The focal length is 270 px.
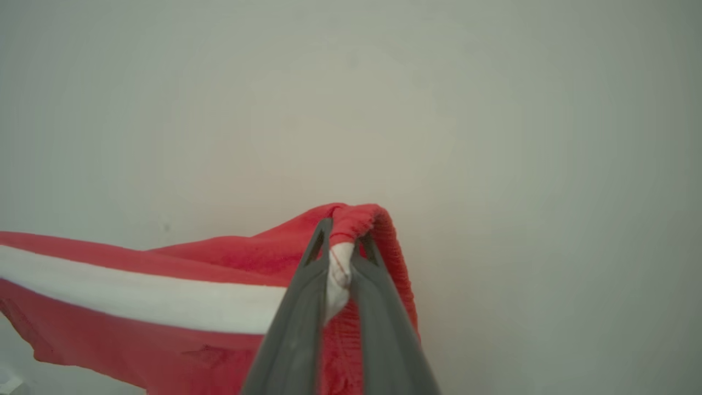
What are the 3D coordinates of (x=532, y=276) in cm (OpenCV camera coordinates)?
(16.1, 5.2, 23.6)

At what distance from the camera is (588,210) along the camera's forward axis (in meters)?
0.19

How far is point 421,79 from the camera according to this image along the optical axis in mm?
192

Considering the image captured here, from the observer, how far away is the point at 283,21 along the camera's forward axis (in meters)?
0.20

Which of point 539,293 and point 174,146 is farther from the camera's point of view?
point 174,146

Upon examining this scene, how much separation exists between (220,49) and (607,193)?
326mm

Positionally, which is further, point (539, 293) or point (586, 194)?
point (539, 293)

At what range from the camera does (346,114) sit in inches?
8.51

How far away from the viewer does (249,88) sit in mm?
230

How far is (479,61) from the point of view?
0.585 ft

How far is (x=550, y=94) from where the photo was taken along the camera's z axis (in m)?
0.17

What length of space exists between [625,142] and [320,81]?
221mm

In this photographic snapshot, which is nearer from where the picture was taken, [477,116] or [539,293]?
[477,116]

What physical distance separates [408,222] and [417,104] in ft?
0.32

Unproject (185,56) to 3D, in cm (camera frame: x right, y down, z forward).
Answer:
(-15.3, -14.8, 23.8)

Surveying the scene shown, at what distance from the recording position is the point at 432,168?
0.21m

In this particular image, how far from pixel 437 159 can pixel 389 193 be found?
4.8 centimetres

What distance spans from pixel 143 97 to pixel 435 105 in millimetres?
301

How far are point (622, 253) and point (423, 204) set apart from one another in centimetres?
15.7

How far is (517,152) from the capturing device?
193mm

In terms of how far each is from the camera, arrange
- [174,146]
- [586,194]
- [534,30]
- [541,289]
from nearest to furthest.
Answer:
[534,30]
[586,194]
[541,289]
[174,146]

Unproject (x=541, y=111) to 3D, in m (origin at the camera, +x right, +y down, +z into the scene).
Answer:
(0.129, -0.073, 0.180)

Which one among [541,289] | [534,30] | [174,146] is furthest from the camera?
[174,146]
